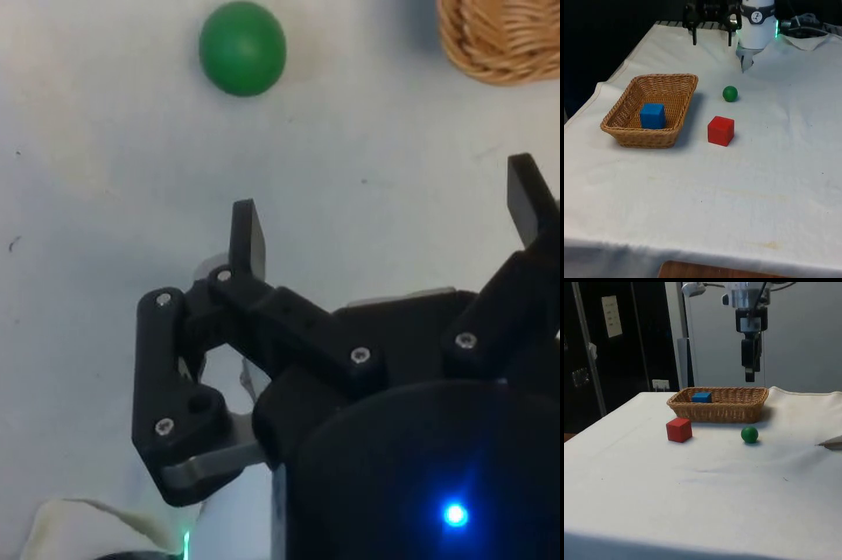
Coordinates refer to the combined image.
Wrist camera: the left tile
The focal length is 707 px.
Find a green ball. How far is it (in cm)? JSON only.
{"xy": [243, 46], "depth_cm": 33.6}
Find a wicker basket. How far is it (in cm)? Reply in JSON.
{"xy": [554, 41], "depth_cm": 32.2}
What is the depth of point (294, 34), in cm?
37.1
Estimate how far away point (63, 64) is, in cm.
37.8
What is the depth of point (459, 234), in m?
0.46
